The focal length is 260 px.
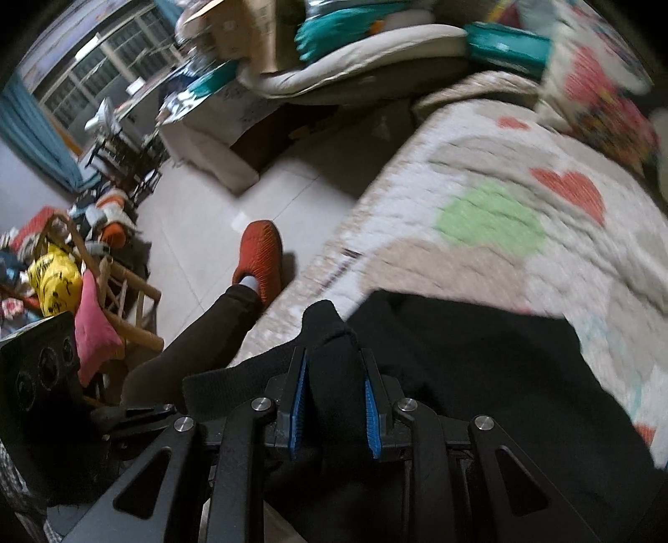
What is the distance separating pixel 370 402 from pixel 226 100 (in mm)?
1098

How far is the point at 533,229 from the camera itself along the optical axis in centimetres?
16.0

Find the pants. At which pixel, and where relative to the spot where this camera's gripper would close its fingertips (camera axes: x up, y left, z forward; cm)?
(330, 333), offset (1.4, 0.1, -0.6)

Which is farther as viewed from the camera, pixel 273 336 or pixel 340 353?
pixel 273 336

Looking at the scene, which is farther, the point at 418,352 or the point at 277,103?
the point at 277,103

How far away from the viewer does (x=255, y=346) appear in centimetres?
24.2

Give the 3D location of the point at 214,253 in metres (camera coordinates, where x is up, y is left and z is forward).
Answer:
(0.130, 0.448, 0.923)

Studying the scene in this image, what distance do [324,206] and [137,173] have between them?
2.34m

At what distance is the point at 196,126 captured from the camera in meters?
0.75

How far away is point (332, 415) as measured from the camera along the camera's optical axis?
98 millimetres

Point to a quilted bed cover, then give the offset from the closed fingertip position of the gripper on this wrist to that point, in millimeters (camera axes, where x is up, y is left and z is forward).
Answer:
(479, 167), offset (156, -148, 75)

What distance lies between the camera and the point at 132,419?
4.54 inches

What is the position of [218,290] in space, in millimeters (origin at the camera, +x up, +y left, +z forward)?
(-12, 382, 822)

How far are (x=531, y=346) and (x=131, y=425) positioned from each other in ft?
0.84

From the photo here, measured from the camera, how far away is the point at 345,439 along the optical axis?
9.6 cm

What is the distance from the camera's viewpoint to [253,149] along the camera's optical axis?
3.125ft

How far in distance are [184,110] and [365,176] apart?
79.8 centimetres

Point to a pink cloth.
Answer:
[99, 318]

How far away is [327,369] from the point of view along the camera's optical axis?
4.30 inches

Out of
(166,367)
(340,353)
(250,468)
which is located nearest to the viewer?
(250,468)
